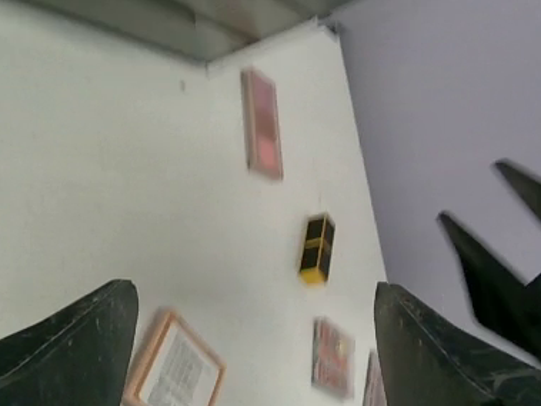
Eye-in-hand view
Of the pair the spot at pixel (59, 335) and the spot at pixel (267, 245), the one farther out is the spot at pixel (267, 245).
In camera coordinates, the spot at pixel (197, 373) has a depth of 0.38 m.
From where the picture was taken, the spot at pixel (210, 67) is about 0.50 m away.
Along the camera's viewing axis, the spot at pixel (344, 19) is 0.87 m out.
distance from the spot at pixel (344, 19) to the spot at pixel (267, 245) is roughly 0.49 m
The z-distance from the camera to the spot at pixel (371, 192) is 0.85 m.
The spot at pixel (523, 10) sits 0.76 m from the camera.
